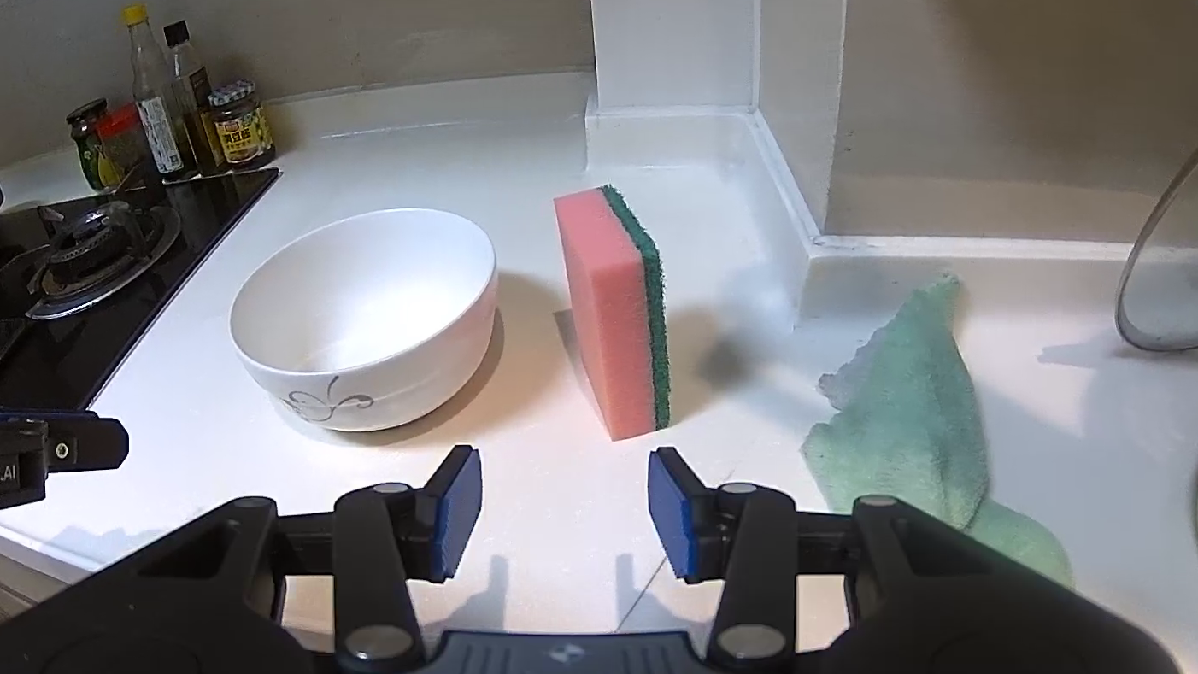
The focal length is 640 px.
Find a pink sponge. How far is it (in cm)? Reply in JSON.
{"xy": [610, 254], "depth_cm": 25.6}
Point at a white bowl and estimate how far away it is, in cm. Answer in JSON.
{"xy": [368, 319], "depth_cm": 38.2}
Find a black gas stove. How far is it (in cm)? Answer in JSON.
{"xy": [31, 315], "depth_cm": 43.6}
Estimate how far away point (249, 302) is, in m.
0.320
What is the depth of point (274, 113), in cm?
67.8
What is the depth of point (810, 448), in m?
0.286
